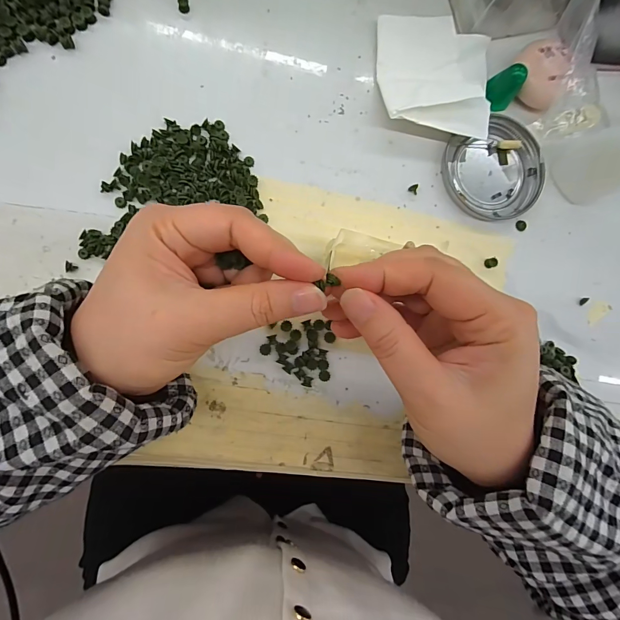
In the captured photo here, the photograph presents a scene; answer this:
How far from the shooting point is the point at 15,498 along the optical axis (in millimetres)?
163

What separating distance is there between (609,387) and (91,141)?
41.8cm

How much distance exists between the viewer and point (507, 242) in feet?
0.905

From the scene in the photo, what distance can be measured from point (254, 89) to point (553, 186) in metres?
0.239

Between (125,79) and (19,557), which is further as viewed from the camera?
(19,557)

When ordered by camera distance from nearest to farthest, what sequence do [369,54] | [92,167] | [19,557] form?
[92,167] → [369,54] → [19,557]

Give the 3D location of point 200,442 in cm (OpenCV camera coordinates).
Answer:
(-7.3, 8.8, 23.6)

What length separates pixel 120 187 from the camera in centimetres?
23.5

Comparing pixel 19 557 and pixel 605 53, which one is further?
pixel 19 557

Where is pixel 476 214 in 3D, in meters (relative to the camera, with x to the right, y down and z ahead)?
(0.126, -0.072, 0.271)

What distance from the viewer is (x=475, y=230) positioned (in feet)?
0.897

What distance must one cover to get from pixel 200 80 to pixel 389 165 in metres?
0.146

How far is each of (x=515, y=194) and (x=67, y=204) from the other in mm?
322

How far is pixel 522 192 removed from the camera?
280mm

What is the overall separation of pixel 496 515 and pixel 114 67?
1.115 feet

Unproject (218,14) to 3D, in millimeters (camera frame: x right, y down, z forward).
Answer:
(-65, -210, 253)

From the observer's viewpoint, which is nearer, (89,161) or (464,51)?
(89,161)

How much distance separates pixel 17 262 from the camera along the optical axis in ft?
0.738

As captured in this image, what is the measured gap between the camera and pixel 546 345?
0.275 meters

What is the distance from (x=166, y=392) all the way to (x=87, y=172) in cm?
15.4

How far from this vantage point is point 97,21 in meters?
0.239

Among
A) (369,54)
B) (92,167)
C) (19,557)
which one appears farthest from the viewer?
(19,557)

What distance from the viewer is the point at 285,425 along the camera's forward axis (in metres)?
0.244
